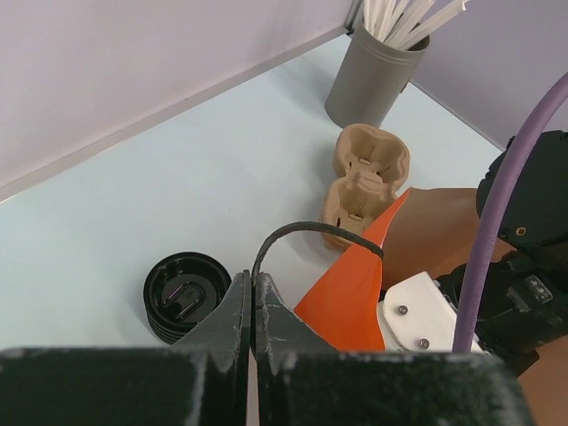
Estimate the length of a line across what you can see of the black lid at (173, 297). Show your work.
Actual size ≈ 9.0 cm
Edge pixels: (149, 322), (212, 259)
Size in pixels = √((212 - 149)² + (322 - 259)²) = 89 px
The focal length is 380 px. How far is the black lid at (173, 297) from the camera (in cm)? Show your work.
Depth = focal length × actual size / size in pixels = 380 × 9.0 / 89 = 38.4 cm
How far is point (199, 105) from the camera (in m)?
0.61
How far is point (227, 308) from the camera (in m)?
0.10
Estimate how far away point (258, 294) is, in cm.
11.9
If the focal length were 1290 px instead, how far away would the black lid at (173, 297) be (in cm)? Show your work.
Depth = focal length × actual size / size in pixels = 1290 × 9.0 / 89 = 130.4 cm
